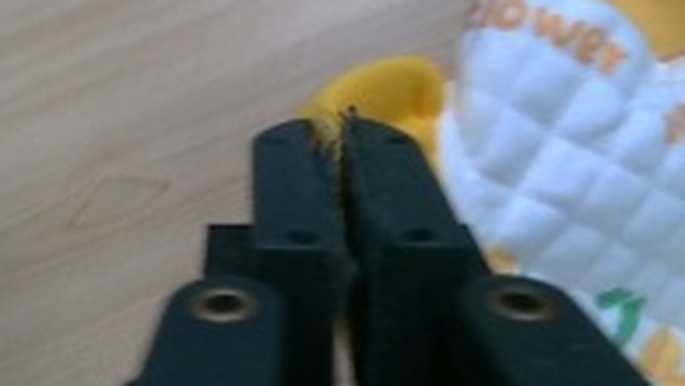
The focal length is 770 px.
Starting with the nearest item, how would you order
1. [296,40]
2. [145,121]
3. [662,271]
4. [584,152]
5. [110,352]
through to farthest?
[584,152], [662,271], [110,352], [145,121], [296,40]

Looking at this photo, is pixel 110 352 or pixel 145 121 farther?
pixel 145 121

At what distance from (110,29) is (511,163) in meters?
0.19

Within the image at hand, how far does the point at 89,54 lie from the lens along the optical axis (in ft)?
0.85

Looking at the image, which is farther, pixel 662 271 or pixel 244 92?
pixel 244 92

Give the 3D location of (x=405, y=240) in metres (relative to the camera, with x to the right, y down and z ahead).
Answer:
(0.006, 0.005, 0.080)

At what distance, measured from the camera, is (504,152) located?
4.82 inches

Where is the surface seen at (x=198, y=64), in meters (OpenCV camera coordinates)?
(-0.050, -0.044, 0.258)

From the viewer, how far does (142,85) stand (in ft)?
0.82

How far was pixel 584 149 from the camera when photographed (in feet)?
0.41

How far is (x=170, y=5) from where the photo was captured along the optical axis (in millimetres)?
274

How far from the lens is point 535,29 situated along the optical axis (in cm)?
12.1

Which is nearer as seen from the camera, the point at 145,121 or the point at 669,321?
the point at 669,321

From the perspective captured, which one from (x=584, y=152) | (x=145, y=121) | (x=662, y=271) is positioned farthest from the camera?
(x=145, y=121)

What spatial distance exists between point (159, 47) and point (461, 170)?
0.551 feet

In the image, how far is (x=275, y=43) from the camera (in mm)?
265

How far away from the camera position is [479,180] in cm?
12.5

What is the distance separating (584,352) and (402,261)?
0.02 m

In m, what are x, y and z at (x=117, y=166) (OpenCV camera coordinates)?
(-0.071, -0.008, 0.233)

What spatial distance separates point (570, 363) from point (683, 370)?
109mm

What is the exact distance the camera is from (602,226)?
0.13 metres

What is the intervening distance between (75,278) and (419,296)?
6.10 inches
